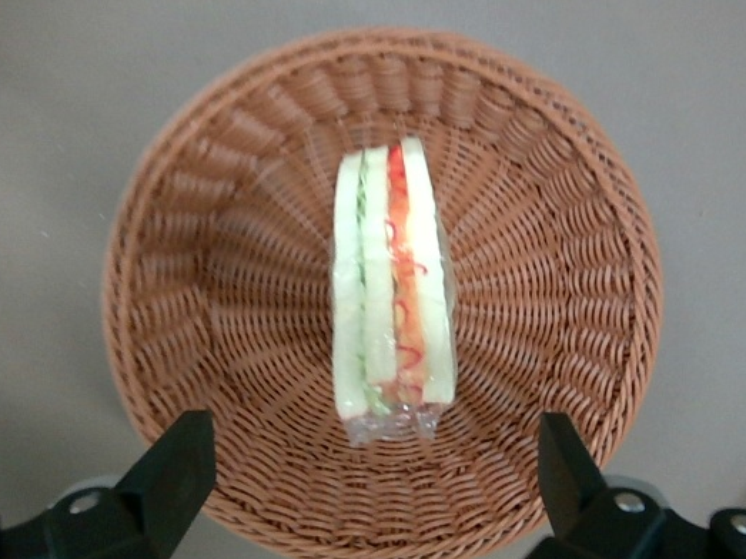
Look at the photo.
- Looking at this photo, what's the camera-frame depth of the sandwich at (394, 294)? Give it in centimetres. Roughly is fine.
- 24 cm
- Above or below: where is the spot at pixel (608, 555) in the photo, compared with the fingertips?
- below
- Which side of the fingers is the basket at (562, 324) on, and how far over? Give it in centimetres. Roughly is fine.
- 10 cm to the right
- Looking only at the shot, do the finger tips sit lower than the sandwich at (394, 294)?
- yes
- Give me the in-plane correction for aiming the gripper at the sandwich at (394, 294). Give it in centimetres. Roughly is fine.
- 0 cm to the right; 2 cm up
